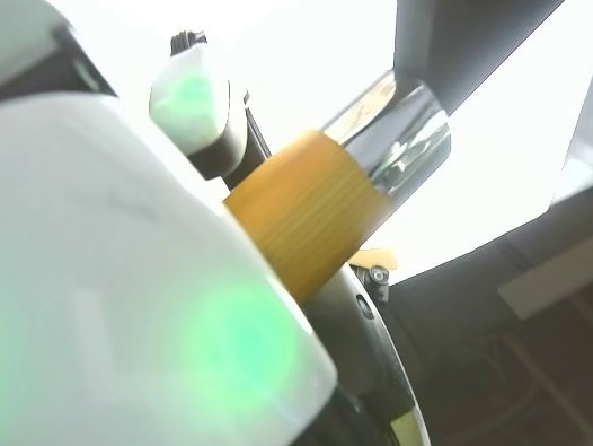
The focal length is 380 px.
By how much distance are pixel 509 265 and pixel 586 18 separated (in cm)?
159.7

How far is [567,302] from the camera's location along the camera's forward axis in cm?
161.4

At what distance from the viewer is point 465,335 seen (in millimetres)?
1727

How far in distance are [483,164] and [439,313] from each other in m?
1.47

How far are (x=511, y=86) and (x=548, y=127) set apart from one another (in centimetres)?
12.4

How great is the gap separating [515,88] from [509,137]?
7.5cm

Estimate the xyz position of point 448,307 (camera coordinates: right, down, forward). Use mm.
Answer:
(755, 420, 1780)

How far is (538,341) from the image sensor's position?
1608mm

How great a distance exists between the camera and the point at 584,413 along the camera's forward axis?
1.44 metres

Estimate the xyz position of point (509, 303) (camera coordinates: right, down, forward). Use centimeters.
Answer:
(102.9, 38.5, 169.2)

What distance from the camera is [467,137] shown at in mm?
455

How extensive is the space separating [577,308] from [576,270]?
0.599ft

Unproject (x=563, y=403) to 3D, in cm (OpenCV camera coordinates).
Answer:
(120.4, 81.1, 149.0)

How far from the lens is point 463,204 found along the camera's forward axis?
0.56 m

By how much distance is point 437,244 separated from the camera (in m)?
0.61

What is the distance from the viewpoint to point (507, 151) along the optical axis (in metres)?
0.50

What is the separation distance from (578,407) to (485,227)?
1.49 metres

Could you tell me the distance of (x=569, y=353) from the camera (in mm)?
1542
